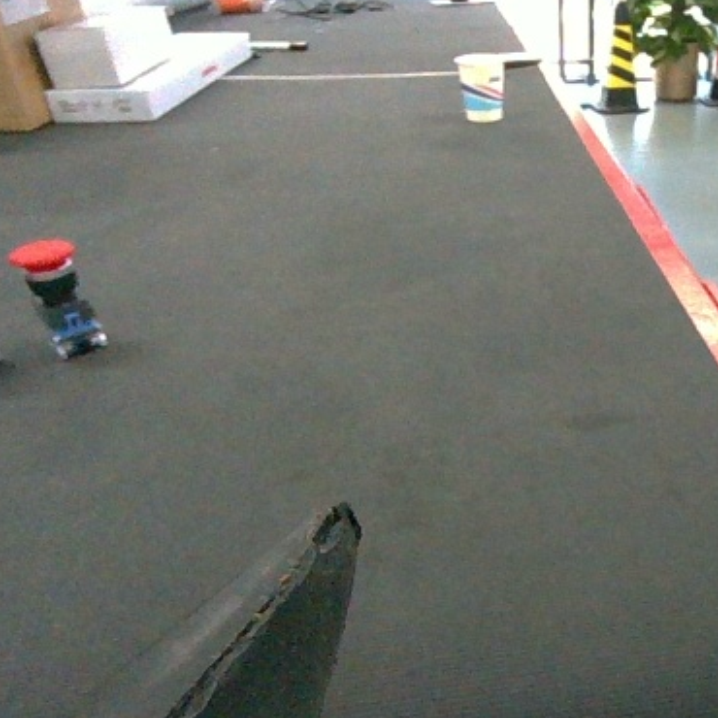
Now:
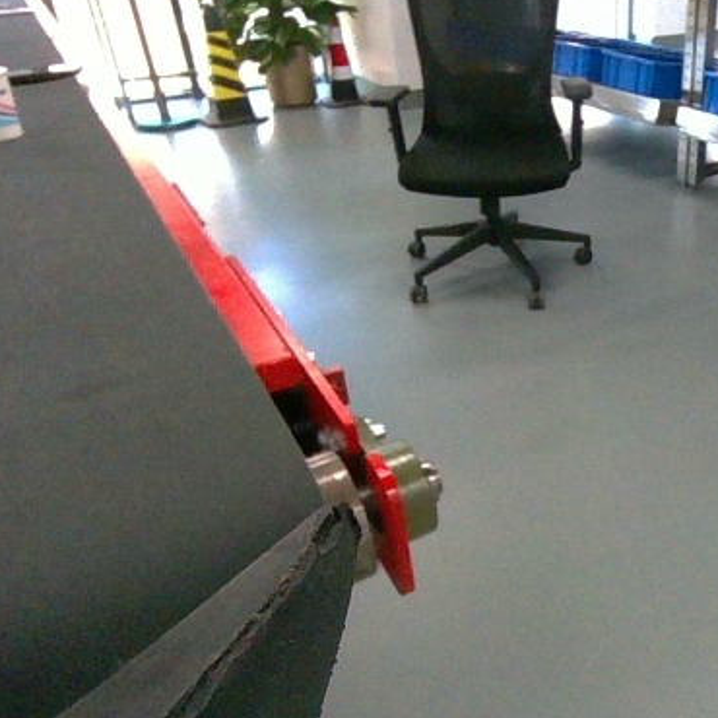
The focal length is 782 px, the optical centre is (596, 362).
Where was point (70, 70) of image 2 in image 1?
[533, 59]
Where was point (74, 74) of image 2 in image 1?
[537, 63]
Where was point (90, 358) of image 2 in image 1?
[591, 380]
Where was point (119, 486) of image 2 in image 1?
[643, 556]
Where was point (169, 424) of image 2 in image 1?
[683, 487]
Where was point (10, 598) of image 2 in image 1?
[550, 672]
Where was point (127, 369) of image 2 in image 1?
[629, 403]
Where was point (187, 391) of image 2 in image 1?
[694, 447]
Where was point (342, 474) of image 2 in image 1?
out of view
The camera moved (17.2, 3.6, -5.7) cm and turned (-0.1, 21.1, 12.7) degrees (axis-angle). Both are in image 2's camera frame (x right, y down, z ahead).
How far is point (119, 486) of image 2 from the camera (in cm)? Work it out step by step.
Same point in image 1: (643, 556)
Lens distortion: small
Without the rotation = (643, 556) rotated by (0.1, -21.1, -12.7) degrees = (394, 579)
Shift in x = 394 - 119 = 275 px
Pixels from centre = 394 - 596 = -202 px
Depth = (focal length * move right - pixels from centre * move ahead) / shift = (782 * 17.2 - (-202) * (-5.7)) / 275 = (13450.4 - 1151.4) / 275 = 12299 / 275 = 44.7 cm
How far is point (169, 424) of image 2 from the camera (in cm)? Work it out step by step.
Same point in image 1: (683, 487)
Lens distortion: small
Without the rotation = (683, 487) rotated by (0.1, -21.1, -12.7) degrees = (419, 498)
Shift in x = 419 - 169 = 250 px
Pixels from centre = 419 - 596 = -177 px
Depth = (focal length * move right - pixels from centre * move ahead) / shift = (782 * 17.2 - (-177) * (-5.7)) / 250 = (13450.4 - 1008.9) / 250 = 12441.5 / 250 = 49.8 cm
